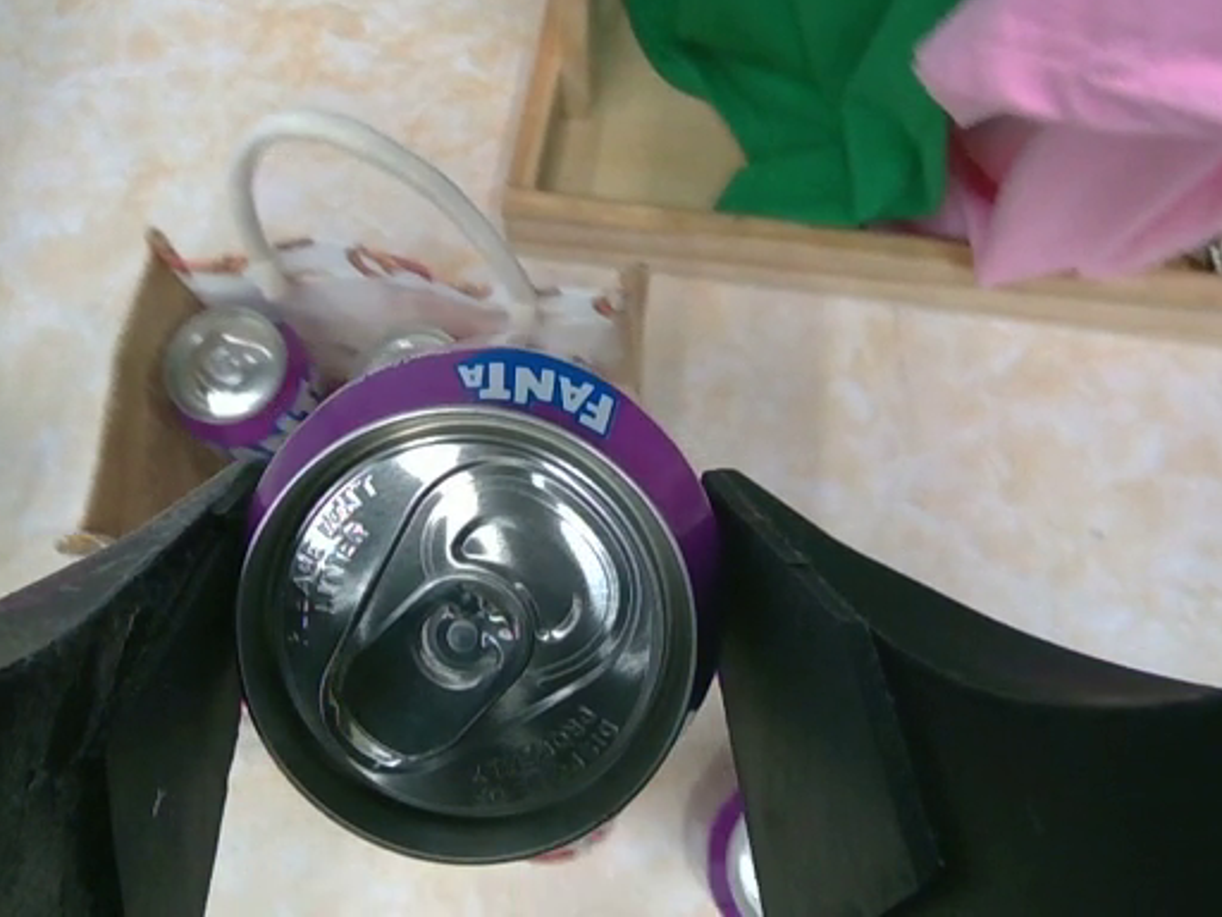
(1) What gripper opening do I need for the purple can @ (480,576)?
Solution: 5.7 cm.
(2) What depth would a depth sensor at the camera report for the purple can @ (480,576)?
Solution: 10.5 cm.
